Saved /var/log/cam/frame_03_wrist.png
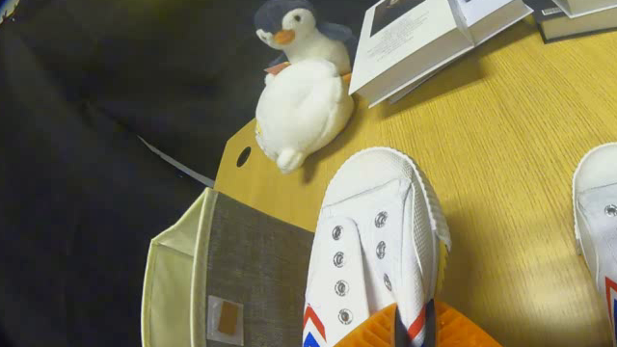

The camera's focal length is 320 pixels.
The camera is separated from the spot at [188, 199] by 107 centimetres.
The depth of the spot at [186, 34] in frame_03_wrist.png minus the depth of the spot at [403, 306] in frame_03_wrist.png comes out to 59 centimetres.
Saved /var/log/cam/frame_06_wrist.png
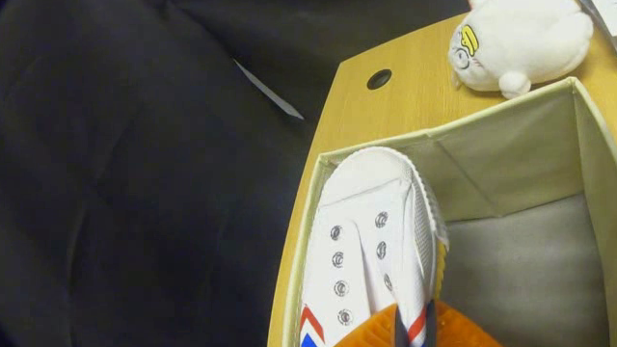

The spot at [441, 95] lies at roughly 44 centimetres from the camera.
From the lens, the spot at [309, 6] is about 68 centimetres away.
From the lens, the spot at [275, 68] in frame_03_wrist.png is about 50 centimetres away.
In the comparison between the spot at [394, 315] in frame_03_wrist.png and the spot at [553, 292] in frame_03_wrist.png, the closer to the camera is the spot at [394, 315] in frame_03_wrist.png.
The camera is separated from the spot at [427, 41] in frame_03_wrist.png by 30 centimetres.
